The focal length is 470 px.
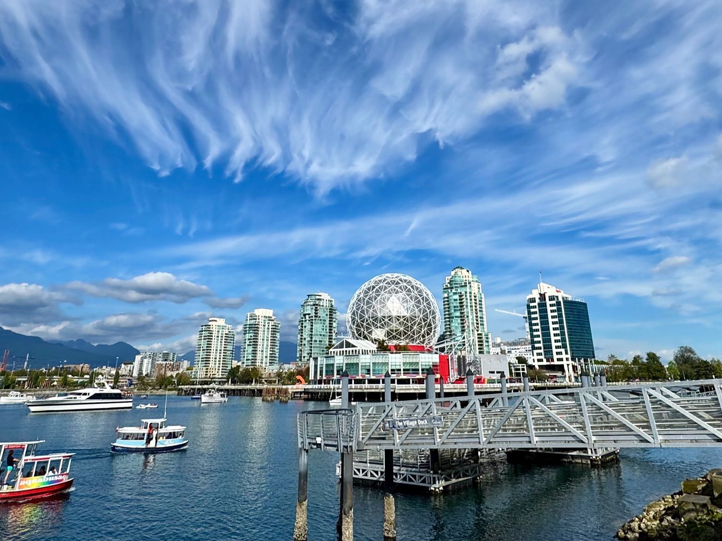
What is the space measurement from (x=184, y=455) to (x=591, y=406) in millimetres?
43406

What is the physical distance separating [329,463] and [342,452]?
1013 inches

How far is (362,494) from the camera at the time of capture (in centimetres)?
3286

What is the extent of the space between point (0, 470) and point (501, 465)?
40.7 metres

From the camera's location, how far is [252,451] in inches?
2099

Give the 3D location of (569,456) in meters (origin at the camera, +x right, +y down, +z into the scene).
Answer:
(19.62, 17.52, 43.50)

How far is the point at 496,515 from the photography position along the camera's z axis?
1117 inches

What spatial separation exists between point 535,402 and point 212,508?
24.3 meters

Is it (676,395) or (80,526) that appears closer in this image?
(676,395)

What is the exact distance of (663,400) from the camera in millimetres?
14571

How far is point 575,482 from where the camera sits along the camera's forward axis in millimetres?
36301

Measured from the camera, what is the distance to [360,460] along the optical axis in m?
38.1

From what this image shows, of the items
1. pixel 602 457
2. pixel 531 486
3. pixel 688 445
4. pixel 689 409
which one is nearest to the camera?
pixel 688 445

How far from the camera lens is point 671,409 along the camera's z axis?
15100mm

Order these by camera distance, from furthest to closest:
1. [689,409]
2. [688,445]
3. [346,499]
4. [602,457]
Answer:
[602,457], [346,499], [689,409], [688,445]

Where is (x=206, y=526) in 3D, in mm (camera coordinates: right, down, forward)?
(-8976, 15055, 27863)

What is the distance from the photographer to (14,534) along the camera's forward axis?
27.0m

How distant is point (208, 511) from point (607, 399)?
84.8 ft

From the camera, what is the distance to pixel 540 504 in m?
30.6

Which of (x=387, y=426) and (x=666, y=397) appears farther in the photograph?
(x=387, y=426)

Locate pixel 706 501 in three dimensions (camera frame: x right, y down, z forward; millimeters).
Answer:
(17400, 11665, 23162)

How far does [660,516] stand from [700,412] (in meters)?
13.3

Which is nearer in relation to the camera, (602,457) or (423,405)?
(423,405)
